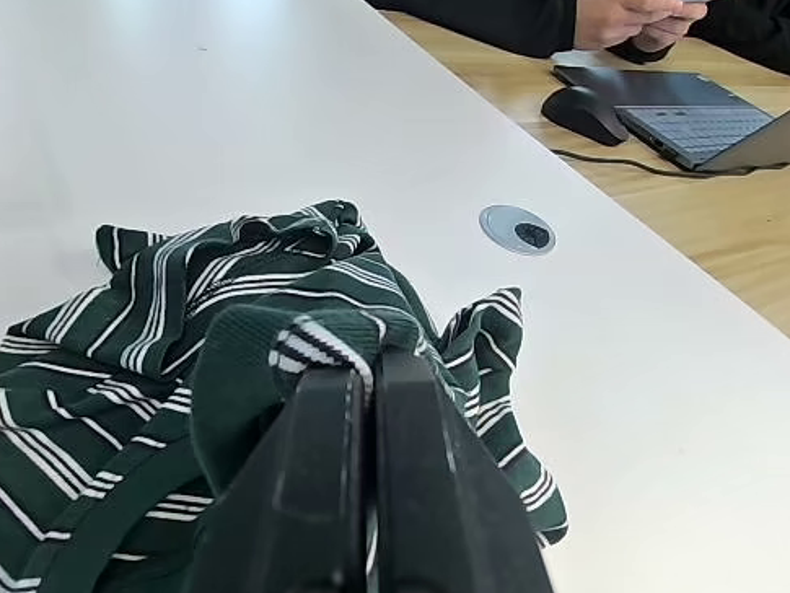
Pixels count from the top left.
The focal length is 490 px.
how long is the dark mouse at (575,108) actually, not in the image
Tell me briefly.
9.6 centimeters or so.
